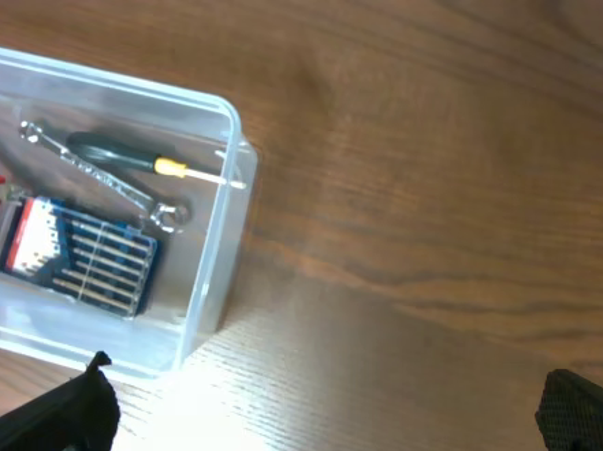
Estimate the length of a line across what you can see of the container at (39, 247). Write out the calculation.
True span: about 19.0 cm
Opposite edges: (17, 352), (80, 66)
Apparent span = sqrt((80 - 17)^2 + (352 - 66)^2) = 293 px
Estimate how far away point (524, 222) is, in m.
0.35
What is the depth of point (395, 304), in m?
0.35
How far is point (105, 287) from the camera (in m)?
0.37
